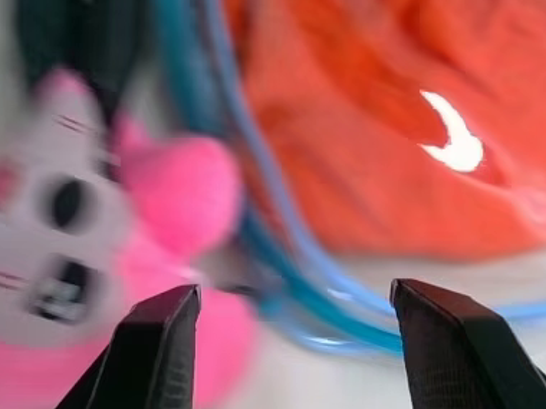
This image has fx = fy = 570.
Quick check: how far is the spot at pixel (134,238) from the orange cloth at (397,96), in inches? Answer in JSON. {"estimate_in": 5.2}
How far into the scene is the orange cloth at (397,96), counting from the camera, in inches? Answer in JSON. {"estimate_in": 9.1}
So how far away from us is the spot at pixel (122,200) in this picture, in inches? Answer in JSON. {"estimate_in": 5.5}
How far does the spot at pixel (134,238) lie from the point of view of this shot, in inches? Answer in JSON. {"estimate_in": 5.6}
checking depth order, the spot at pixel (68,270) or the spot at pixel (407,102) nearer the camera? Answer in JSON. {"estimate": "spot at pixel (68,270)"}
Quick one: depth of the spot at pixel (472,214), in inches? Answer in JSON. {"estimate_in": 8.7}
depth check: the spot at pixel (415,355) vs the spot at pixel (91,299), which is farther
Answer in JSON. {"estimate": "spot at pixel (91,299)"}
